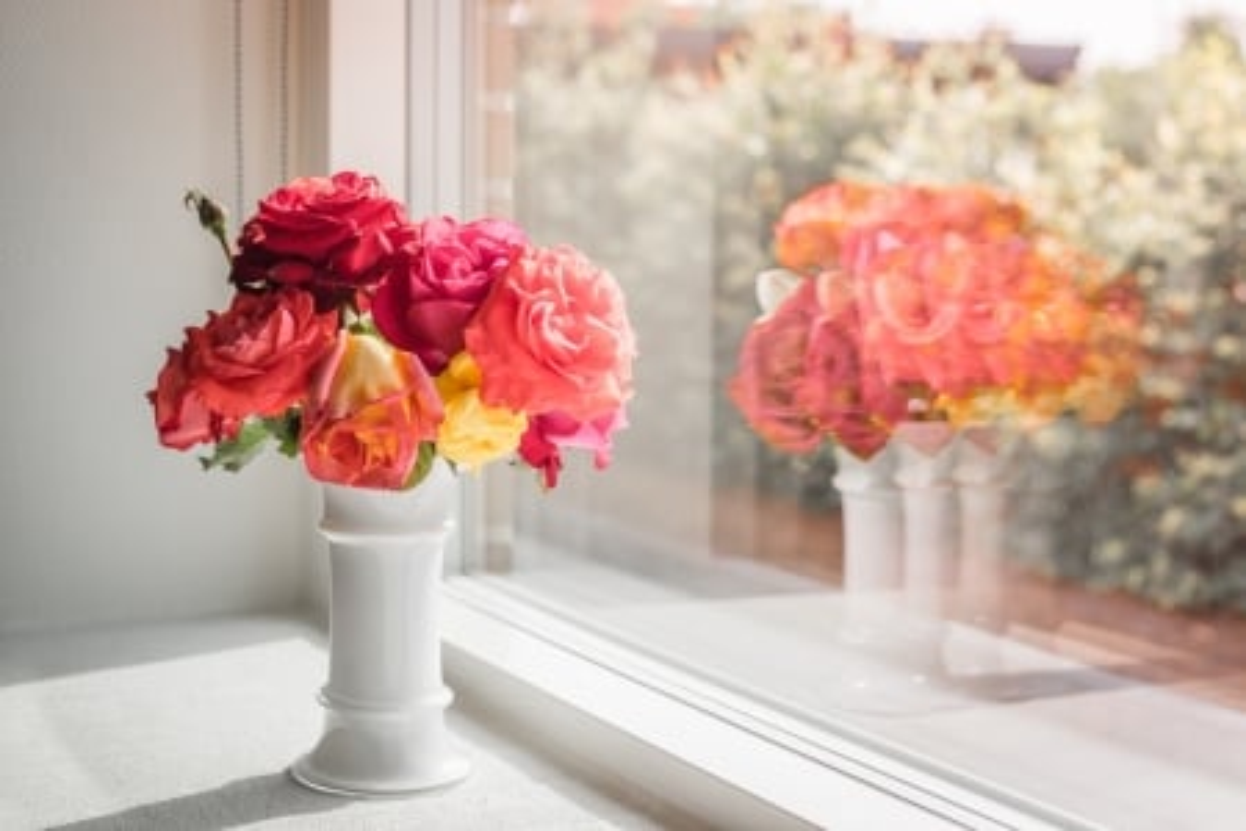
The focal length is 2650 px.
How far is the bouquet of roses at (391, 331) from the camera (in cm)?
134.5
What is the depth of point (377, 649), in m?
1.43
